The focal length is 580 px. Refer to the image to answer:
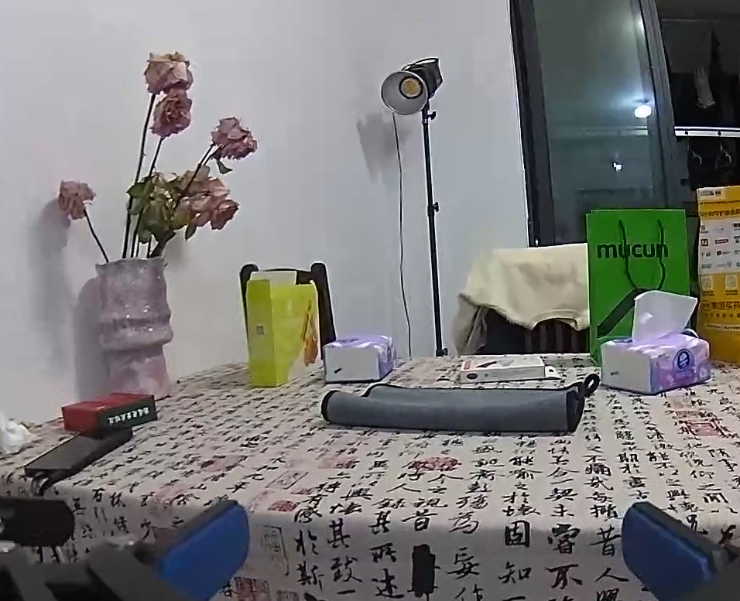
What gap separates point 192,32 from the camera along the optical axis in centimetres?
121.7

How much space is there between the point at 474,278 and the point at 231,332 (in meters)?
0.819

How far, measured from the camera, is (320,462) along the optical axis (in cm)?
53.0

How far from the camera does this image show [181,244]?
3.943ft

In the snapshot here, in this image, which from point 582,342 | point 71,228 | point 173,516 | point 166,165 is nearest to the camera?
point 173,516

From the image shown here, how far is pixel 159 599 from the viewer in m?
0.067

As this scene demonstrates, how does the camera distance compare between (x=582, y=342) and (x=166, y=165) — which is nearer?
(x=166, y=165)

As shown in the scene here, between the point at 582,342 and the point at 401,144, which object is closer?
the point at 582,342

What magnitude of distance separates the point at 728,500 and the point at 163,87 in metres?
0.871

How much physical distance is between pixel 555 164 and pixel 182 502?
2.321m

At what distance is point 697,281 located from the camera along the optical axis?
0.882 meters

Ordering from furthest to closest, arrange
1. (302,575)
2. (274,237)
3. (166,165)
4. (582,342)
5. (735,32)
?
(735,32)
(582,342)
(274,237)
(166,165)
(302,575)

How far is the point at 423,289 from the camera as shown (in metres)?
2.274

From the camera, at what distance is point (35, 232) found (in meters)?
0.822

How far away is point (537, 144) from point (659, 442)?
6.937ft

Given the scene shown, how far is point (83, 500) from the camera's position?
48.5 cm

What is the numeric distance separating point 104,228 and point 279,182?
2.323 ft

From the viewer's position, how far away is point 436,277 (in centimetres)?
228.6

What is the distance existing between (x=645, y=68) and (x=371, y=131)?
1.244m

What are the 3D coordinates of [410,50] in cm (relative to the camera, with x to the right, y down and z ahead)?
(15.7, -114.1, 244.3)

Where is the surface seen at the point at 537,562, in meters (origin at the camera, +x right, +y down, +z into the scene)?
(0.110, 0.174, 0.343)

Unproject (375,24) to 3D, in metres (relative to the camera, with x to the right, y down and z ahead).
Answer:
(-0.007, -1.241, 2.373)
